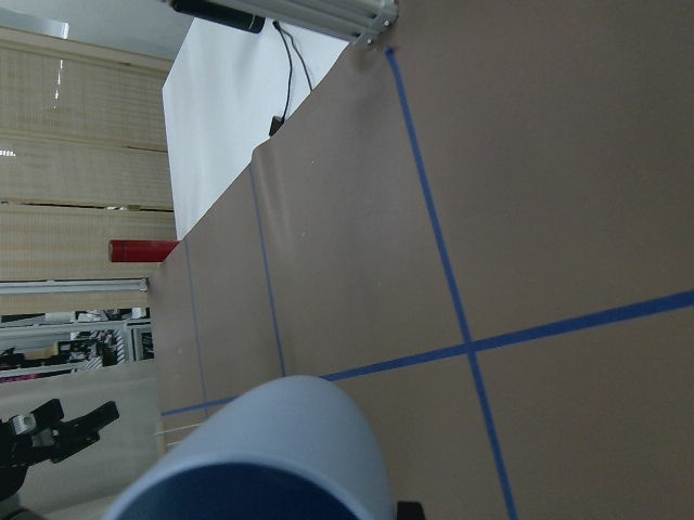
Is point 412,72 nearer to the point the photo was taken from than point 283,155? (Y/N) Y
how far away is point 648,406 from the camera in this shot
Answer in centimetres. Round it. approx. 36 cm
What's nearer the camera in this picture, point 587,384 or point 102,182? point 587,384
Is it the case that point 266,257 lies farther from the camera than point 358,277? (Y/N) Y
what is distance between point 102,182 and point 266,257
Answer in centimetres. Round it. approx. 153 cm
